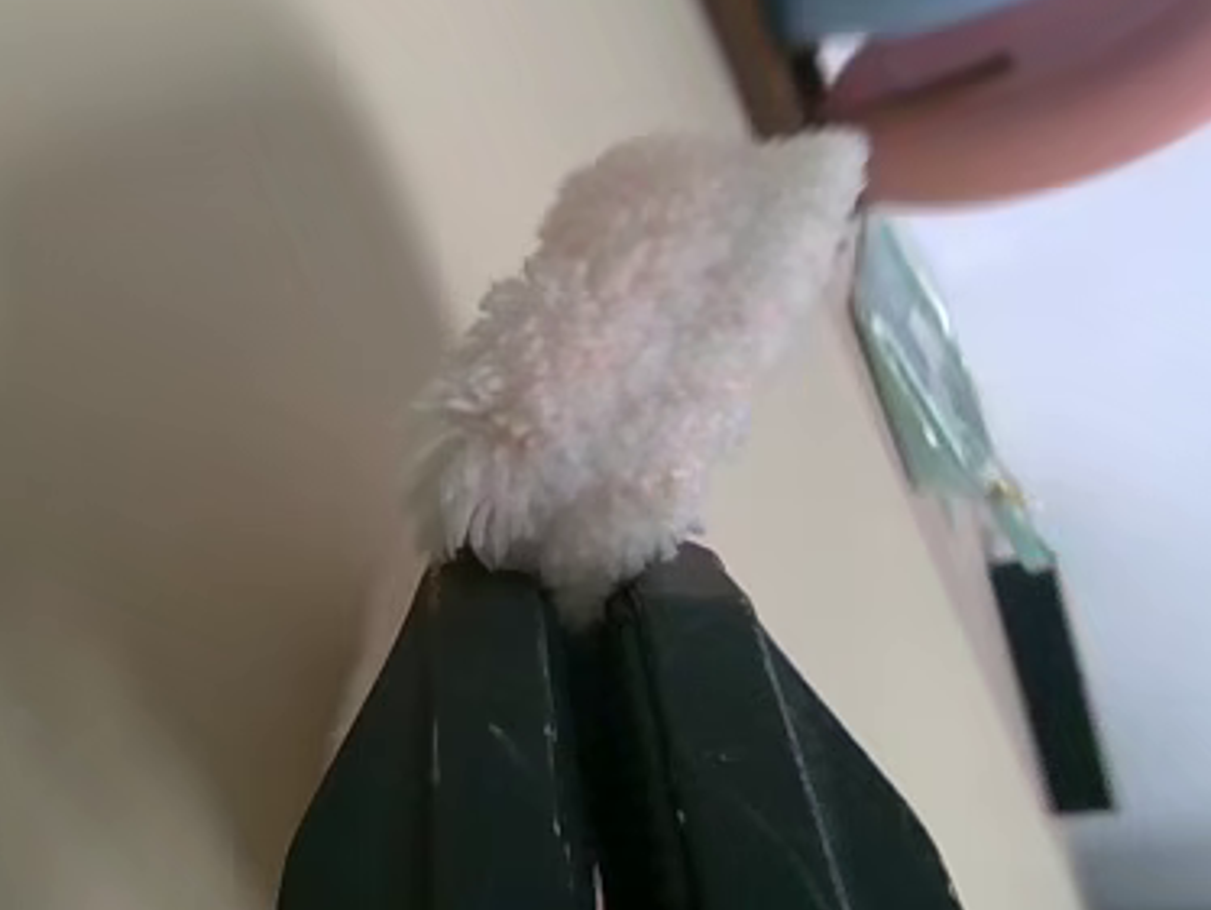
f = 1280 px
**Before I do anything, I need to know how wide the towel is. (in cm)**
2.0

